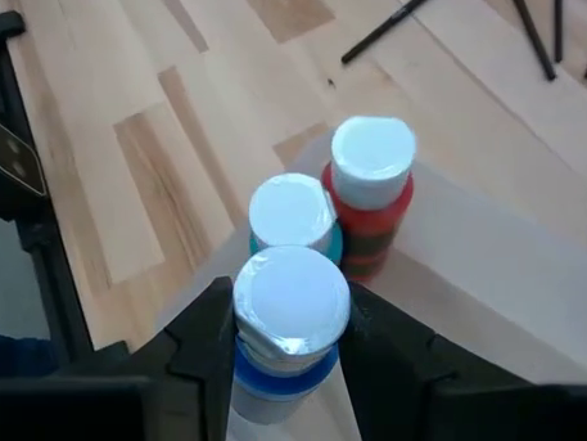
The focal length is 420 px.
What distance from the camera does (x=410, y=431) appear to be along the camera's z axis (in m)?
0.067

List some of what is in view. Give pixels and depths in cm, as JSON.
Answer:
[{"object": "white-capped blue paint bottle", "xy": [289, 329], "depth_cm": 8.7}, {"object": "red bottle", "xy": [370, 185], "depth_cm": 13.7}, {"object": "teal bottle", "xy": [293, 216], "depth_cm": 13.0}]

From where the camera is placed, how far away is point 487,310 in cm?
21.6

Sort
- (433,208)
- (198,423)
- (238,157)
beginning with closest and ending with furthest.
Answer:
(198,423) → (433,208) → (238,157)

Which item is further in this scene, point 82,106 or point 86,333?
point 82,106

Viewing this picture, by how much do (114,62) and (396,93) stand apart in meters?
0.205

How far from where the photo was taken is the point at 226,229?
0.242 metres

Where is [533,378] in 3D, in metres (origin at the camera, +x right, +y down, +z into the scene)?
(0.109, 0.072, 0.202)

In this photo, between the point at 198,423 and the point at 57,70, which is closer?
the point at 198,423

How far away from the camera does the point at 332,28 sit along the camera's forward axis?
0.302 m

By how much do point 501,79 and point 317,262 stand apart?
237mm

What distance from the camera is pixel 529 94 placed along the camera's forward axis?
267 millimetres

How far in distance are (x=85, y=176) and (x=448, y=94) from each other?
23.8 cm

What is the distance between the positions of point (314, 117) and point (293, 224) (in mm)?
158

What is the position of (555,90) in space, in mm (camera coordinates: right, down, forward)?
(155, -77, 267)

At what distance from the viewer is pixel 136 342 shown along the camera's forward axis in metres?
0.217

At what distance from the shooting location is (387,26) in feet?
0.973

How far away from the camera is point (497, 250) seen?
0.228 metres
